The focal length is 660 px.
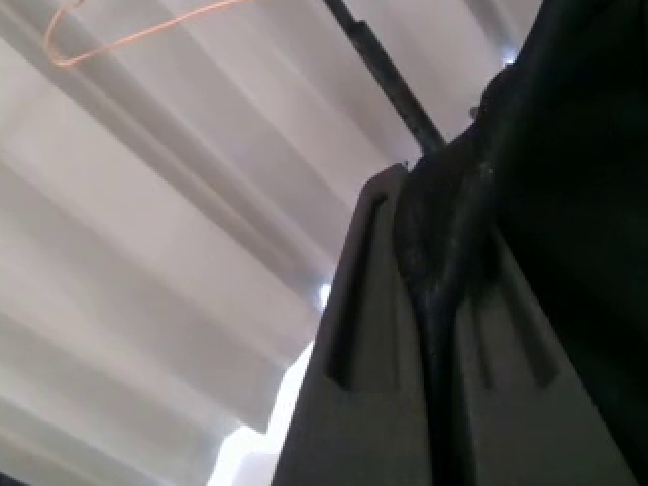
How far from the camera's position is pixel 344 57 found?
55.54 inches

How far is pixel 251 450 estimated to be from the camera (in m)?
1.50

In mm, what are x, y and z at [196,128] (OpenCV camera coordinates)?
(-241, -222, 1279)

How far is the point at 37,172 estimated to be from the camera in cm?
114.4

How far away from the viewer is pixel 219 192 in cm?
135.0

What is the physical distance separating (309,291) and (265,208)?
0.808 feet

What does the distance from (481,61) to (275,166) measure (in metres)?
0.66

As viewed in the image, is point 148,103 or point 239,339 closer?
point 148,103

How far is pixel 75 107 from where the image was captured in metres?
1.14

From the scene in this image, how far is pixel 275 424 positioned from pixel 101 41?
891mm

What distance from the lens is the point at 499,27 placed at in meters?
1.71

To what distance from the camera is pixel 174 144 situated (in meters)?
1.27

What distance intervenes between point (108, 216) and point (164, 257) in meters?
0.14

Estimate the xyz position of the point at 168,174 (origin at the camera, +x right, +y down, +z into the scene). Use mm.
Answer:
(-294, -132, 1279)

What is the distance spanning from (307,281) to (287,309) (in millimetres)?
80

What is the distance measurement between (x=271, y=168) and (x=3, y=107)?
0.52 meters

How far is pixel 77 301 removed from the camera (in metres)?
1.25

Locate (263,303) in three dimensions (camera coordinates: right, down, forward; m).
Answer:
(-0.130, 0.135, 1.492)

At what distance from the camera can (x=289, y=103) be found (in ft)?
4.46

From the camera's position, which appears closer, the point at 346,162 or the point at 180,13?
the point at 180,13

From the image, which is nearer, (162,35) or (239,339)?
(162,35)
